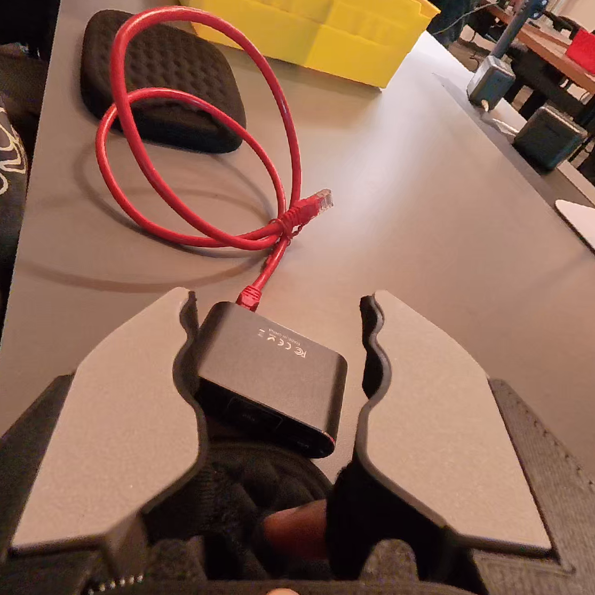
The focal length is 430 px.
Prompt: From the viewpoint of this shot, is the counter at (463, 252) under 90 centimetres away?
Response: Yes.

Prompt: Which one is less deep in the scene, the spot at pixel (221, 543) or the black switch at (271, 374)?
Response: The spot at pixel (221, 543).

Prompt: At what distance from the camera does the spot at pixel (98, 84) appear?
Response: 30.4 centimetres.

